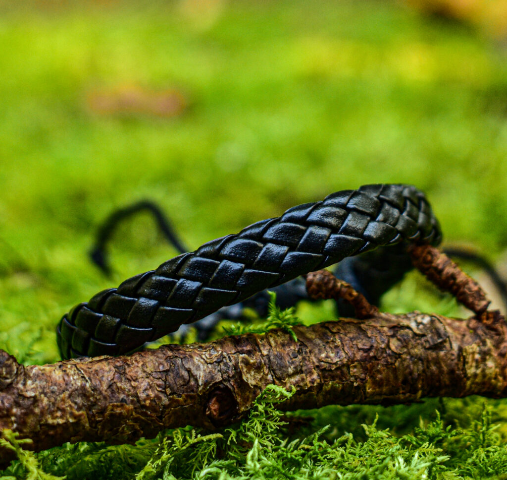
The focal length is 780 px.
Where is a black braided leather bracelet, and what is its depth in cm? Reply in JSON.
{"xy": [249, 267], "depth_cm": 13.5}
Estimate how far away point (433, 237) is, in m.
0.151
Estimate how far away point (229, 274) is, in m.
0.134
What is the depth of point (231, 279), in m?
0.135
